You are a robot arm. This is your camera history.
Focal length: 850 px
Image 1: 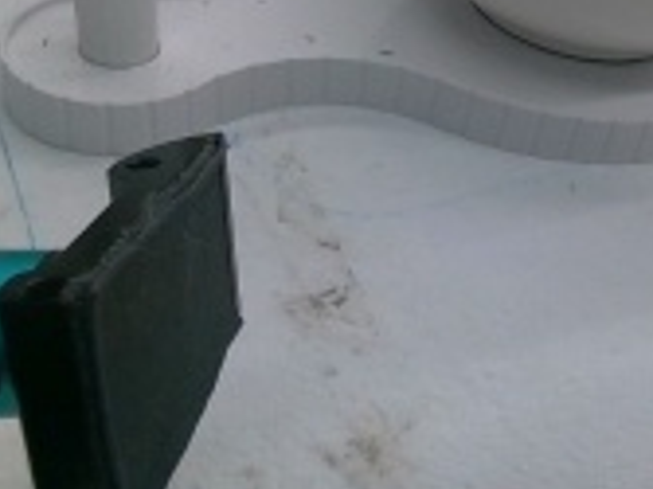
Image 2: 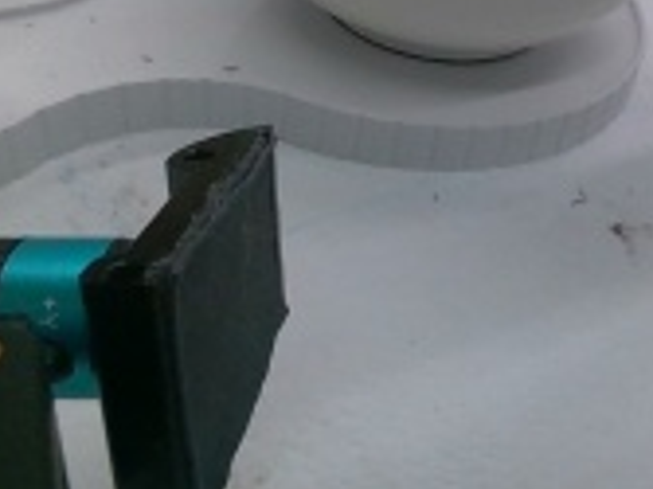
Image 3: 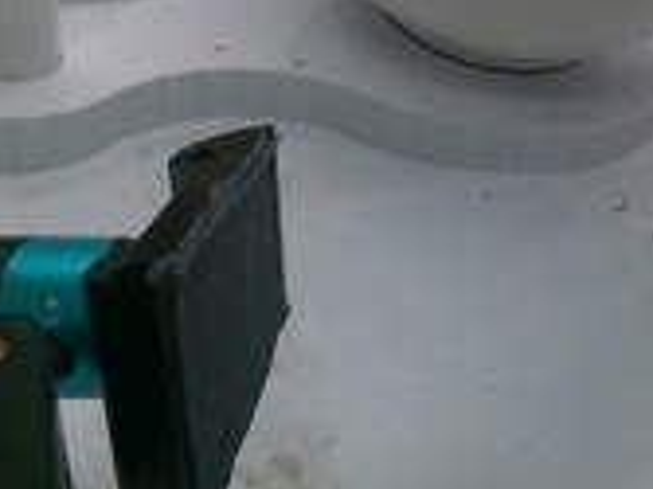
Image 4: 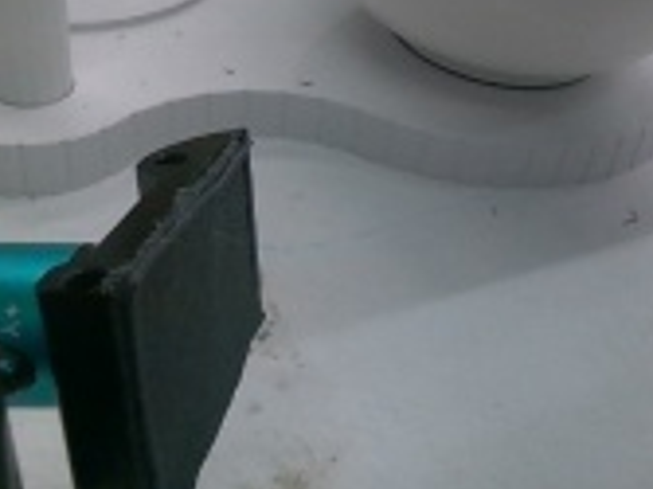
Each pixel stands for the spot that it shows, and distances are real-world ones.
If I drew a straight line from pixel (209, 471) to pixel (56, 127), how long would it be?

Approx. 9.7 cm.

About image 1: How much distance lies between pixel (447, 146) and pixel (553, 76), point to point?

Approx. 3.9 cm.

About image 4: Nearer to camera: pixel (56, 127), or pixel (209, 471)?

Pixel (209, 471).

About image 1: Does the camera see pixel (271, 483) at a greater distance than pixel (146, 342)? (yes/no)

Yes.

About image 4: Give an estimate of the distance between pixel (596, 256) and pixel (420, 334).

Approx. 5.9 cm.

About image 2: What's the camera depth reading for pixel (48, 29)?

Approx. 23.6 cm.

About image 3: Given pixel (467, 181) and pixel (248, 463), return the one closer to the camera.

Pixel (248, 463).

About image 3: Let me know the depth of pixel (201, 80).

Approx. 23.2 cm.

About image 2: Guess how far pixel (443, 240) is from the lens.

Approx. 21.2 cm.

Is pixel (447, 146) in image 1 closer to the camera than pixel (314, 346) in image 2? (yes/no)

No.

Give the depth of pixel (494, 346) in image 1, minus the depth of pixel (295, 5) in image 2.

-7.2 cm.

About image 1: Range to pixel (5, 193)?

Approx. 20.8 cm.

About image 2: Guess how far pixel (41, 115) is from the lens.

Approx. 21.2 cm.

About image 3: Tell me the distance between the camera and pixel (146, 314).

Approx. 6.4 cm.

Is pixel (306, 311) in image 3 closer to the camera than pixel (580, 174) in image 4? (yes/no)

Yes.

